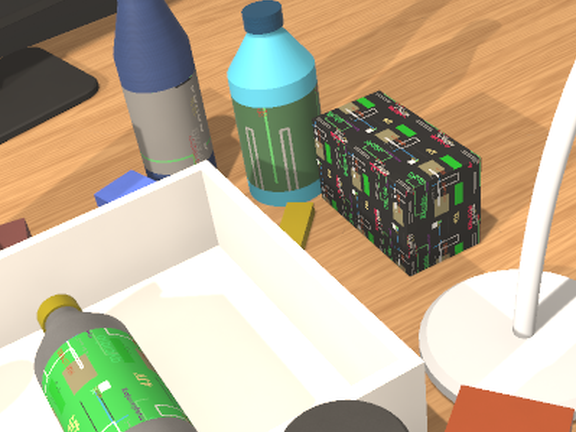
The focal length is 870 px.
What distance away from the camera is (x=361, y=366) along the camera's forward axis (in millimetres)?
520

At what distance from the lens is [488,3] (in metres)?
0.961

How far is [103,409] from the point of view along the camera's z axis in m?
0.473

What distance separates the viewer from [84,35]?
105.3 centimetres

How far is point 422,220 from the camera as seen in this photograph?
606 millimetres

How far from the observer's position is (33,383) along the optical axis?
58.7 centimetres

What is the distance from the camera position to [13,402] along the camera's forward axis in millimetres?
575

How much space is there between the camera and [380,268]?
25.26 inches

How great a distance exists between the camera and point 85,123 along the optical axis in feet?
2.881
